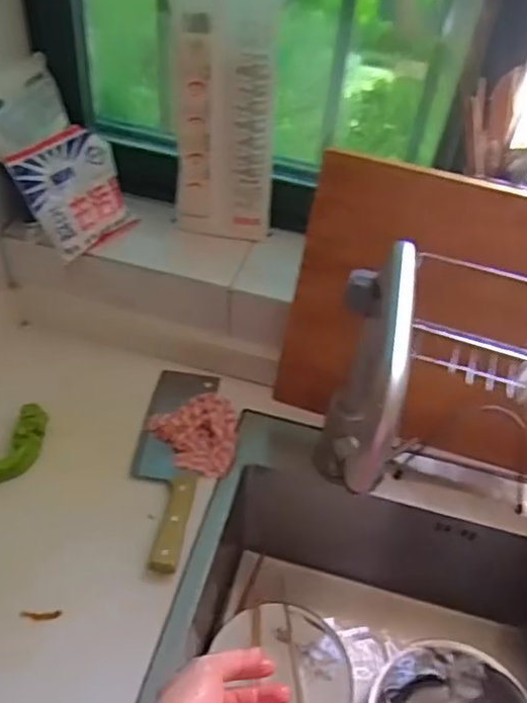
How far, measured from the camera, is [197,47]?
71.3 centimetres

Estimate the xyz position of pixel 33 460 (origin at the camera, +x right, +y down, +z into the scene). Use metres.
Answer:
(-0.263, 0.125, 0.764)

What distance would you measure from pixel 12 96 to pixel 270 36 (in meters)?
0.303

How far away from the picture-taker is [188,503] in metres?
0.733

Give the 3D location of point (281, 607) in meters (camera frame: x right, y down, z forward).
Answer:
(0.023, 0.328, 0.849)

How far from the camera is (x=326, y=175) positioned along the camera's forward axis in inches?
25.91

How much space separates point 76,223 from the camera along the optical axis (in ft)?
2.610

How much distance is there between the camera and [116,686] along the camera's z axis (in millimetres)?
768

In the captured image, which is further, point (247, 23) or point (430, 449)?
point (430, 449)

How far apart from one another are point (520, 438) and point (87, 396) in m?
0.518

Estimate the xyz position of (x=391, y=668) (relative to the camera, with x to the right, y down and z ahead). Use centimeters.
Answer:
(15.0, 36.9, 77.1)

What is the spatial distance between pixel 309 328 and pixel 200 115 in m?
0.281

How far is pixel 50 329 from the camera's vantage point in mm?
884

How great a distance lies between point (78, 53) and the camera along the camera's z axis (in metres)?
0.810

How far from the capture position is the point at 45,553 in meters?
0.753

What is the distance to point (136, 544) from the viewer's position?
32.64 inches

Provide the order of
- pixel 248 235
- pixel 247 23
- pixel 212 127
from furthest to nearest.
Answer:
pixel 248 235 → pixel 212 127 → pixel 247 23

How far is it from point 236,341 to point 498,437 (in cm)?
32.7

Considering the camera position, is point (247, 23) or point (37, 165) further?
point (37, 165)

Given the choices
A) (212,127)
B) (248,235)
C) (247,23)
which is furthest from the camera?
(248,235)

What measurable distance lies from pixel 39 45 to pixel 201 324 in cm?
38.4

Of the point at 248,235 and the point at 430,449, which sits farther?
the point at 248,235

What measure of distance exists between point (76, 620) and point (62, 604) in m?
0.026
